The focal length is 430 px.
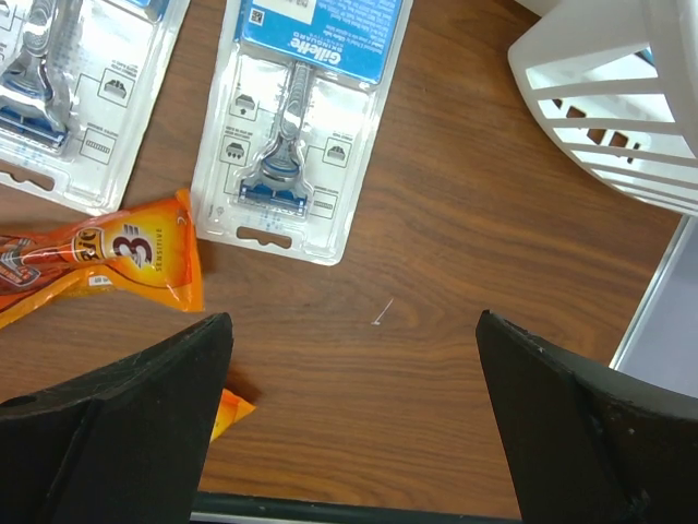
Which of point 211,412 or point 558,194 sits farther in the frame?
point 558,194

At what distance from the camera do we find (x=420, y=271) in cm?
31.5

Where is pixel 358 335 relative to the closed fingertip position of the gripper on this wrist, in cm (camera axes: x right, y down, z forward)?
(0.2, 3.2, 17.0)

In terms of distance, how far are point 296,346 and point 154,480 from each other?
21.9cm

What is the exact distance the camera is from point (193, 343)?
11.5cm

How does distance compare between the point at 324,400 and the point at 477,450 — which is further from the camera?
the point at 477,450

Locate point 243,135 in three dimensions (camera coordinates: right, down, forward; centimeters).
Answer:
(-6.9, -8.0, 25.9)

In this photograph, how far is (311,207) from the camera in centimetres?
28.0

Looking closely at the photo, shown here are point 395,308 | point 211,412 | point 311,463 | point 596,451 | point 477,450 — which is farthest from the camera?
point 477,450

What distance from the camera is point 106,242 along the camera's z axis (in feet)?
0.742

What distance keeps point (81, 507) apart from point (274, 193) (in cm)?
21.9

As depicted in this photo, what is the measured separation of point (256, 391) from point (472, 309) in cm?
17.5

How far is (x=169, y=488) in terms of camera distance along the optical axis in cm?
10.0

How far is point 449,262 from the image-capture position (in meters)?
0.318

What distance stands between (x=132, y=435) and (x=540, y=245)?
0.313 m

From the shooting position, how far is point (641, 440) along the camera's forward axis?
6.4cm

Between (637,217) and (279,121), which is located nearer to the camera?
(279,121)

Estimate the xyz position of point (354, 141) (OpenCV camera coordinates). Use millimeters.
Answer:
(-2, -81, 273)

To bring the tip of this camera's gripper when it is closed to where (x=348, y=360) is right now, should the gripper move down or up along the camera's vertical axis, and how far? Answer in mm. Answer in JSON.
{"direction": "down", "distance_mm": 51}

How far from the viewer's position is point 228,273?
285 mm

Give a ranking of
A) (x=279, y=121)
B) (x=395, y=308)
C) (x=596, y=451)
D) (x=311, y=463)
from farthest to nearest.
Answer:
1. (x=311, y=463)
2. (x=395, y=308)
3. (x=279, y=121)
4. (x=596, y=451)

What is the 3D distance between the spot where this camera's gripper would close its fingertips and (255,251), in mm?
153

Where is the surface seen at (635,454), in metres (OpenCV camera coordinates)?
(0.043, 0.029, 0.065)

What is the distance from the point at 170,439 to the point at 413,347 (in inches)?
9.83

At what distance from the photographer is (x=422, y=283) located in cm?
31.9

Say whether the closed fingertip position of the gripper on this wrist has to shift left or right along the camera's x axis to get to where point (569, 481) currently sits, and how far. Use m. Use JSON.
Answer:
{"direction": "right", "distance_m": 0.044}

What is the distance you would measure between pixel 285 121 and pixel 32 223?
161 millimetres
